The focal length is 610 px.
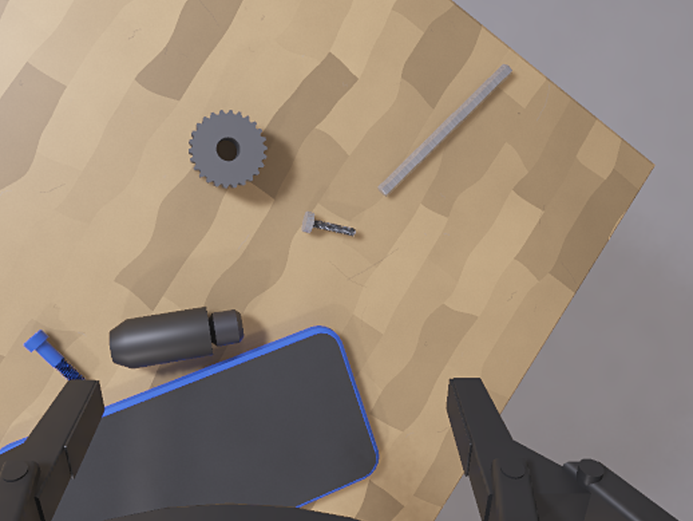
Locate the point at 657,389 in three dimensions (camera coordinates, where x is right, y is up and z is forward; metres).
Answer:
(0.706, -0.291, 1.430)

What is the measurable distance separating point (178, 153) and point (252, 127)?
3.7 cm

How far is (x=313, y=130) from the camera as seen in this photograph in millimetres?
272

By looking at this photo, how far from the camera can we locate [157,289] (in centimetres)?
26.3

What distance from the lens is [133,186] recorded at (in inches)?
10.04

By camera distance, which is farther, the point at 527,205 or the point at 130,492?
the point at 527,205

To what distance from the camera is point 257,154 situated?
0.247 meters

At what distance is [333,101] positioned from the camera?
0.893ft

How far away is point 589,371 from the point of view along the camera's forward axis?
1.380m

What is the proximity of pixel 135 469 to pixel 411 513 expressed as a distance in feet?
0.443

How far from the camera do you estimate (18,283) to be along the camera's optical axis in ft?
0.815

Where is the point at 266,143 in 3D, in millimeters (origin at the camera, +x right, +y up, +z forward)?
(-35, 52, 267)

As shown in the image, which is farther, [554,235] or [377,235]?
[554,235]

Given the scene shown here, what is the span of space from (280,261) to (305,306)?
24 millimetres

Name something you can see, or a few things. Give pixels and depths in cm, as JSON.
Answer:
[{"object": "gear", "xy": [236, 133], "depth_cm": 24.4}, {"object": "phone", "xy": [228, 437], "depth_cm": 27.0}, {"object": "plug", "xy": [173, 336], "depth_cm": 24.7}, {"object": "bolt", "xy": [329, 227], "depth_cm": 27.2}]

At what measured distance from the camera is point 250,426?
272mm

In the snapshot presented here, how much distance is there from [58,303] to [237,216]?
0.084 m
